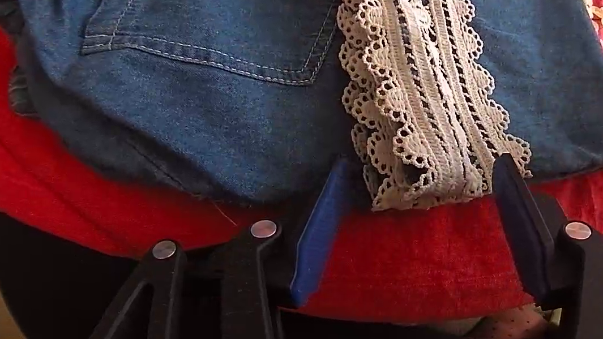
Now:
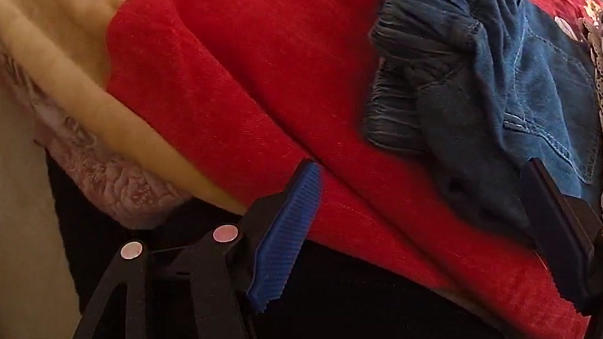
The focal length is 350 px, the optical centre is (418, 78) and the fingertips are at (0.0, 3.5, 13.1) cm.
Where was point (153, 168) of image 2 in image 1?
out of view
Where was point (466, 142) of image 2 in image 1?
[41, 90]
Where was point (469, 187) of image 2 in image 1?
[65, 138]
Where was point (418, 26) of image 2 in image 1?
out of view
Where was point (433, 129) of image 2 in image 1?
[28, 85]
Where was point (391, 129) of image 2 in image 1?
[19, 97]
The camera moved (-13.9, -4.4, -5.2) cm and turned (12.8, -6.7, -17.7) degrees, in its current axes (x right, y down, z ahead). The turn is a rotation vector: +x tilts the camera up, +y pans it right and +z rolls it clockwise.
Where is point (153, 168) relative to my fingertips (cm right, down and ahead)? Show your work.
In image 1: out of view, so can't triangulate
Depth by eye ~ 11.3 cm
Right of the camera ~ -11.2 cm
Down from the camera ~ 3.8 cm
Offset = (right, down, depth) - fingertips = (-11.2, 3.8, 11.3) - (0.0, 3.5, 13.1) = (-11.2, 0.3, -1.8) cm
Between the fingers? no
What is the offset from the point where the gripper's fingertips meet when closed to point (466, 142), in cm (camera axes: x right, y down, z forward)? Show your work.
In image 1: (41, 90)
Lens distortion: too large to triangulate
Depth by eye ~ 13.5 cm
Right of the camera = (x - centre x) * depth / focal length = (466 - 418) * 13.5 / 350 = 1.9 cm
Down from the camera = (y - centre y) * depth / focal length = (142 - 78) * 13.5 / 350 = 2.5 cm
Offset = (right, down, depth) - fingertips = (1.9, 2.5, 13.5) - (0.0, 3.5, 13.1) = (1.9, -1.0, 0.4) cm
Between the fingers? maybe
